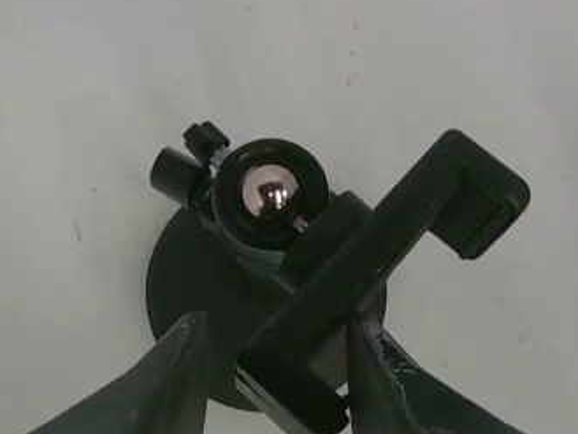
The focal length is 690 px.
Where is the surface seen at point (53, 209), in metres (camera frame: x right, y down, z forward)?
(-0.115, -0.003, 0.334)

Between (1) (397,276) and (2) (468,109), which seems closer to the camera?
(1) (397,276)

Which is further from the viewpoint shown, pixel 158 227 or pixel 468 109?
pixel 468 109

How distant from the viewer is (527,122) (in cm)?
35.7

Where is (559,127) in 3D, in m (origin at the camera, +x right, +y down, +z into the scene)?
(0.141, -0.046, 0.357)

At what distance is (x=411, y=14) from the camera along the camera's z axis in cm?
37.0

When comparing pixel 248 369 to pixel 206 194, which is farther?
pixel 206 194

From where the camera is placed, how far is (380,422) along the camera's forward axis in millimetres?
94

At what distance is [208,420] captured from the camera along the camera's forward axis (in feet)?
1.028

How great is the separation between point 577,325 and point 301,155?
0.227 metres

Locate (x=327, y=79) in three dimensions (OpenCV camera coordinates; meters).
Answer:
(0.020, -0.071, 0.358)

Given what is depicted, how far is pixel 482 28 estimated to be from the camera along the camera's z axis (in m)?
0.369

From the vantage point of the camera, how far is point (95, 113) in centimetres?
34.8

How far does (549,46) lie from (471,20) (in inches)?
1.72

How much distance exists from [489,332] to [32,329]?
217mm

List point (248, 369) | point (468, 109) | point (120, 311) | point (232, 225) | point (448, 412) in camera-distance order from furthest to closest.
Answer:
point (468, 109), point (120, 311), point (232, 225), point (248, 369), point (448, 412)

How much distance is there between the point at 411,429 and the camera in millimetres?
81

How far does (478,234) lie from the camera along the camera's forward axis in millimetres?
154

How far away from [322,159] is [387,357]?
0.800 ft

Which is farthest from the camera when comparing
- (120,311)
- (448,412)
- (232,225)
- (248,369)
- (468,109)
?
(468,109)

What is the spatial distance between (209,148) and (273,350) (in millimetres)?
67

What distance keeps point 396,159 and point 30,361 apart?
0.202 meters

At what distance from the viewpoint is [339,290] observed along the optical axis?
0.138 m
